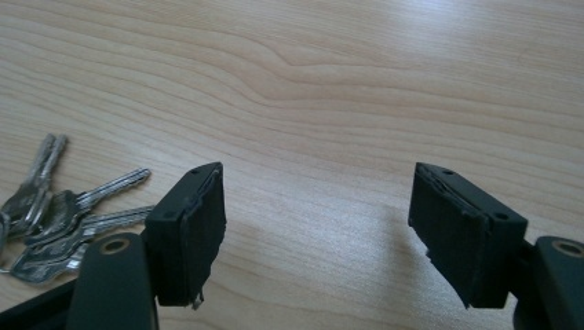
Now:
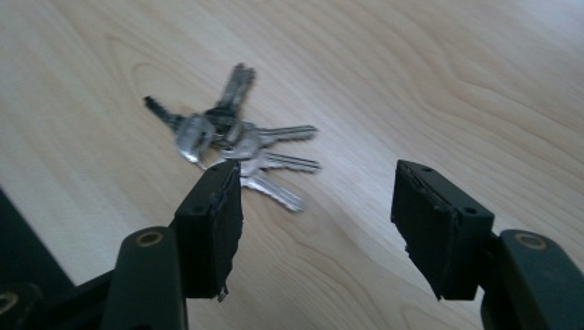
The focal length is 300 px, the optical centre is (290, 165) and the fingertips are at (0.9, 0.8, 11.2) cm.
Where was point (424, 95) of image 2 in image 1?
[261, 92]
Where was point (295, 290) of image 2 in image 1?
out of view
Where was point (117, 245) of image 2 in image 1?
out of view
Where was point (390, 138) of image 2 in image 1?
[237, 147]
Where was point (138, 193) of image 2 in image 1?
out of view
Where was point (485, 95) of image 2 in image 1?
[322, 70]
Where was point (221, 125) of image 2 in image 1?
[21, 208]
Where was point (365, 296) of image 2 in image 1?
out of view
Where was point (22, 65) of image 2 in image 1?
out of view
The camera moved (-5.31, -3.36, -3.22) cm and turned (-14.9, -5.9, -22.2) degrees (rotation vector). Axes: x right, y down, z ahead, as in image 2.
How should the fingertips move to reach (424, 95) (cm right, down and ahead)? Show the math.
Same point in image 1: (261, 92)
Lens distortion: small
With the camera's turn undone = (261, 92) rotated by (14.9, 5.9, 22.2) degrees = (339, 3)
Parallax in y = 3 − 95 = -92 px
Pixels from centre = 3 − 165 = -162 px
Depth = (focal length × move down − pixels from centre × move ahead) ÷ parallax = (300 × (-3.36) − (-162) × (-3.22)) ÷ (-92) = (-1008 − 521.64) ÷ (-92) = -1529.64 ÷ (-92) = 16.6 cm
Right of the camera = (x − centre x) × depth ÷ focal length = (424 − 290) × 16.6 ÷ 300 = 7.4 cm
Down from the camera = (y − centre y) × depth ÷ focal length = (95 − 165) × 16.6 ÷ 300 = -3.9 cm
From the fingertips = (right, down, depth) − fingertips = (7.4, -3.9, 16.6) − (0.9, 0.8, 11.2) = (6.5, -4.7, 5.4) cm
Between the fingers? no
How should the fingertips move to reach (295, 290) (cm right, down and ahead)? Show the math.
Same point in image 1: out of view, so can't triangulate
Depth by eye ≈ 14.4 cm
Right of the camera = (x − centre x) × depth ÷ focal length = (295 − 290) × 14.4 ÷ 300 = 0.2 cm
Down from the camera = (y − centre y) × depth ÷ focal length = (290 − 165) × 14.4 ÷ 300 = 6.0 cm
From the fingertips = (right, down, depth) − fingertips = (0.2, 6.0, 14.4) − (0.9, 0.8, 11.2) = (-0.7, 5.2, 3.2) cm
Between the fingers? no
